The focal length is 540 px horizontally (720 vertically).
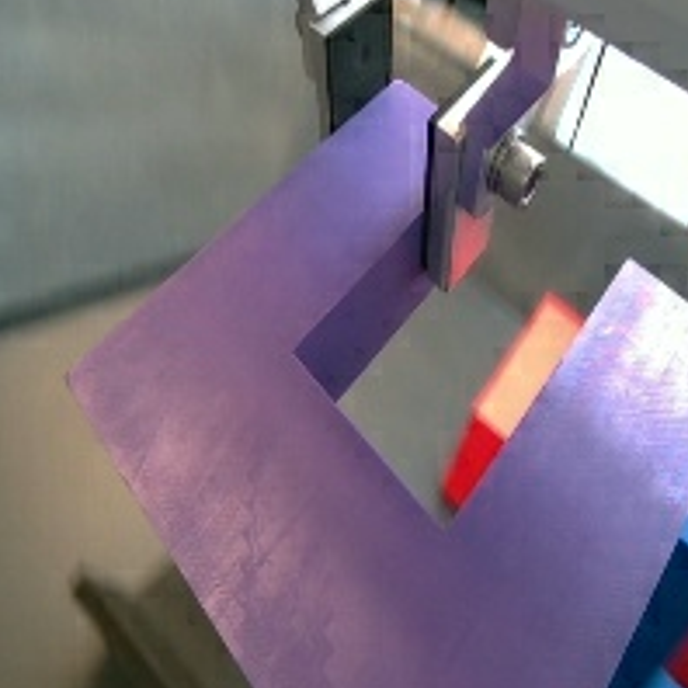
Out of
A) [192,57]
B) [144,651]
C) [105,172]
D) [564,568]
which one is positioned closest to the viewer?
[564,568]

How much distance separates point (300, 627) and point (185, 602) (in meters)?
0.158

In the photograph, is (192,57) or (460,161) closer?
(460,161)

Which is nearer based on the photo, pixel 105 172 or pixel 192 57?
pixel 105 172

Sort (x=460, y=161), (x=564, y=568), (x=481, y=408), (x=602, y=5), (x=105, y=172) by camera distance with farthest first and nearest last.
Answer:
(x=105, y=172), (x=481, y=408), (x=460, y=161), (x=564, y=568), (x=602, y=5)

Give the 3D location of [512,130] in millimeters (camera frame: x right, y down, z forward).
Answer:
(36, -34, 112)

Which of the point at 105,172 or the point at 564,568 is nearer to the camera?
the point at 564,568

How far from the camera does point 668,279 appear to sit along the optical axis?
1.734 ft

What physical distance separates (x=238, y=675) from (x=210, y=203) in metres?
0.286

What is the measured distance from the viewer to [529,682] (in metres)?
0.084

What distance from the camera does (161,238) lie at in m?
0.386

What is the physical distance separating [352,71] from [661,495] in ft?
0.328

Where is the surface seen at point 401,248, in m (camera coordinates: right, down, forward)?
(0.013, -0.017, 0.125)

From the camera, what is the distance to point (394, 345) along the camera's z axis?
451mm

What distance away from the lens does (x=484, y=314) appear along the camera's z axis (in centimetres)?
56.9

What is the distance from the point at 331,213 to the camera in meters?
0.125

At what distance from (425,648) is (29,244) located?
30.6 centimetres

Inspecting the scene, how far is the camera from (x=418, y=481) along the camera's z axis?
349 millimetres

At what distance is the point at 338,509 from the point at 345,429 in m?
0.012

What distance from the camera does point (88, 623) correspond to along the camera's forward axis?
0.217 metres

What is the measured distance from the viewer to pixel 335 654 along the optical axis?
0.087m

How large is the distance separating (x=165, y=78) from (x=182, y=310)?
0.346 m

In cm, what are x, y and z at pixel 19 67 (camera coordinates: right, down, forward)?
(-19.1, -12.2, 32.3)
